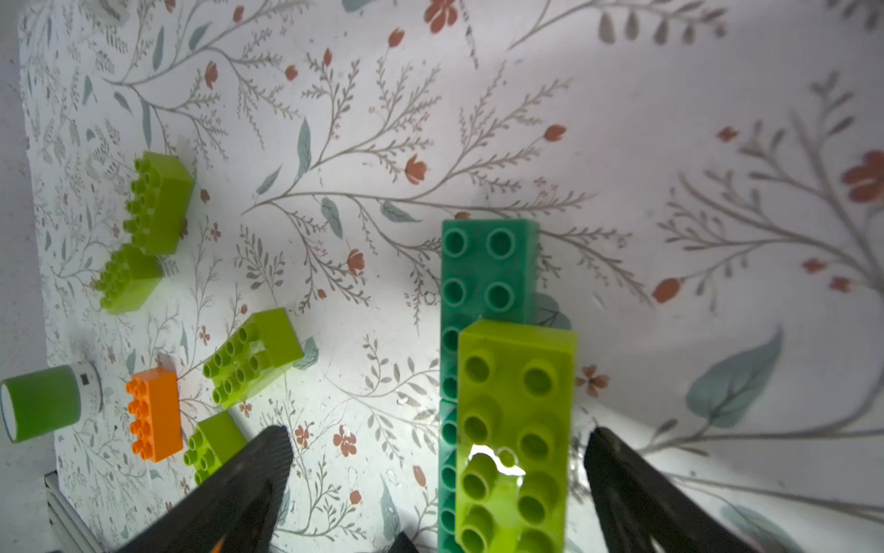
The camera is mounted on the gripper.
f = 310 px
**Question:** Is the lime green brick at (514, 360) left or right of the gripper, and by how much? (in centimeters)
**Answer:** Right 2.0 centimeters

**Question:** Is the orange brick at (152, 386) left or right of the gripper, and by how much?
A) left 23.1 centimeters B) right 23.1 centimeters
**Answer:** A

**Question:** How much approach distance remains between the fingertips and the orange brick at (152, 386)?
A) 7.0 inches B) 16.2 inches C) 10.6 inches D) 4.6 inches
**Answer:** D

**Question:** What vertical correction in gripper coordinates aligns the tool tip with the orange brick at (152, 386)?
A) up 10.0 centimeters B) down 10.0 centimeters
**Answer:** B

